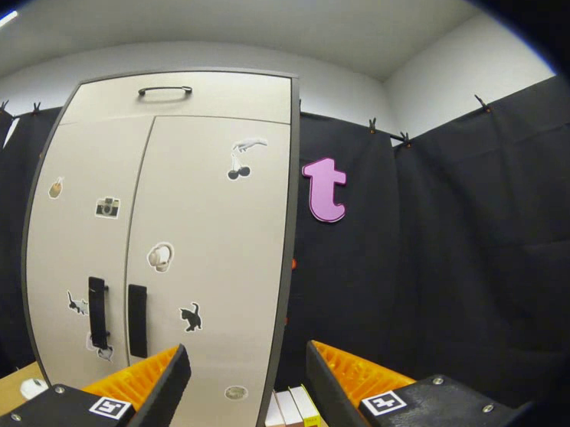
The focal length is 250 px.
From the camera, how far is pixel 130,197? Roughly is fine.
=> Approximately 0.36 m.
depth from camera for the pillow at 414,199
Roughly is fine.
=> I can't answer that: there isn't a pillow in the photo.
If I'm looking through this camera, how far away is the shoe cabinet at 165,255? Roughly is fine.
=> Close to 0.36 m.
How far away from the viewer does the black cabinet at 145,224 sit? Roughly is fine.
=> I can't tell, because I don't see any black cabinet.
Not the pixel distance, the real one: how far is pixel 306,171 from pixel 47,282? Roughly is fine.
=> Best guess: 0.91 m.
